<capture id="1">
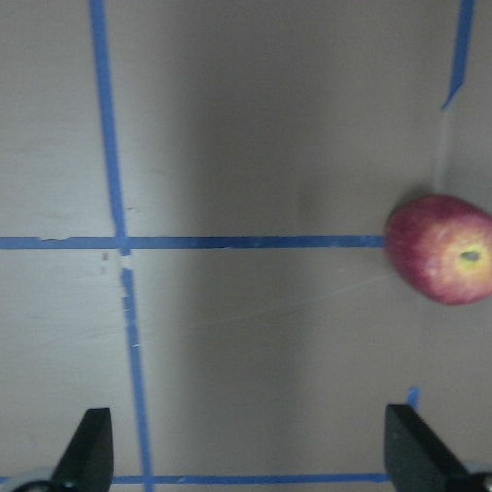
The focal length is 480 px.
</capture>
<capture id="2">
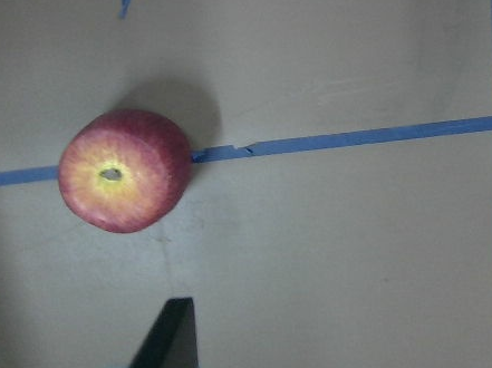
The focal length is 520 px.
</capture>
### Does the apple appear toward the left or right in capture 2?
Left.

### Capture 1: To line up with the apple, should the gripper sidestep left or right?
Right.

